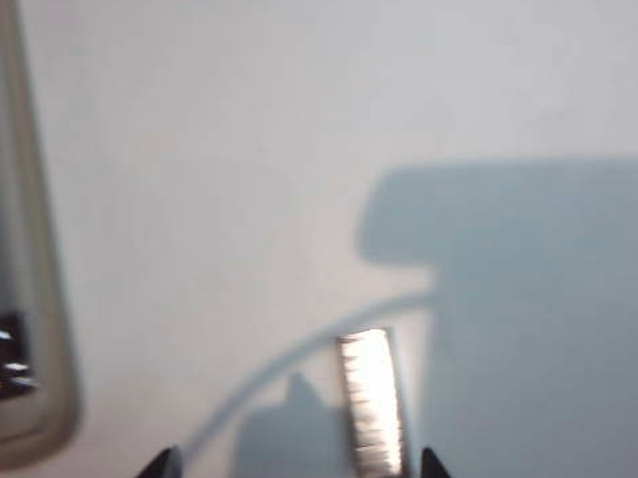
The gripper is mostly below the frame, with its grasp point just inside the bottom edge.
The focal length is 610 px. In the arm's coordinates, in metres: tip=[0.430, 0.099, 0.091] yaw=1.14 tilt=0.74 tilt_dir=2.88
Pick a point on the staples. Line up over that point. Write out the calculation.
Staples: at (370, 406)
Where the gripper would land: (353, 420)
Offset right in the image: about 0.004 m
Offset up in the image: about 0.003 m
Image right, in the arm's axes = (cos(yaw), sin(yaw)) = (cos(1.14), sin(1.14)) = (0.418, 0.909)
Image up, in the arm's axes = (-sin(yaw), cos(yaw)) = (-0.909, 0.418)
Move = offset right * image right + offset up * image up = 0.004 * (0.418, 0.909) + 0.003 * (-0.909, 0.418) = (-0.001, 0.005) m
Target = tip + move = (0.430, 0.099) + (-0.001, 0.005) = (0.429, 0.104) m
Length of the move = sqrt((-0.001)^2 + 0.005^2) = 0.005 m
Lined up before the move (within 0.02 m)? 0.005 < 0.02, so yes
